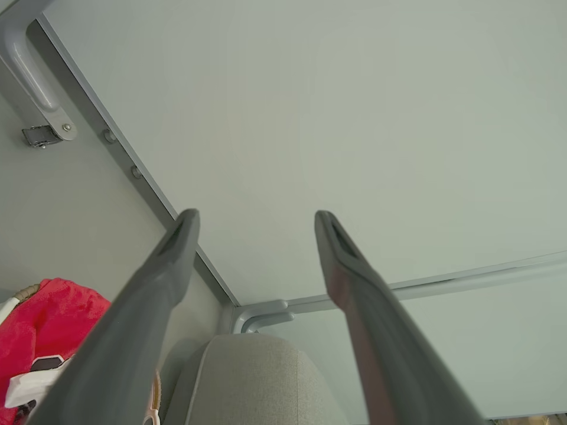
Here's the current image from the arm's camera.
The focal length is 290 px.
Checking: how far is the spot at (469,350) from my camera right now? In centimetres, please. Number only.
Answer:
101.2
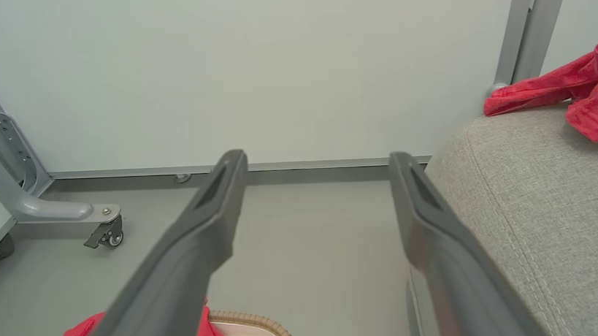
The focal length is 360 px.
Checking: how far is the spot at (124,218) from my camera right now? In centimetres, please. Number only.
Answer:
79.6
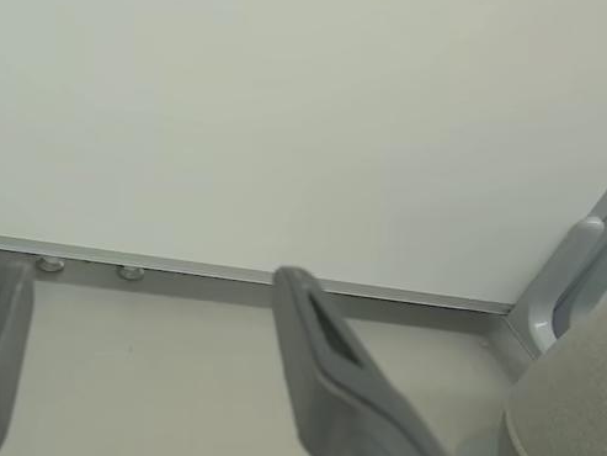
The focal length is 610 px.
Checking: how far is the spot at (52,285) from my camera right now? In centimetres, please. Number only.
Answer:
72.9
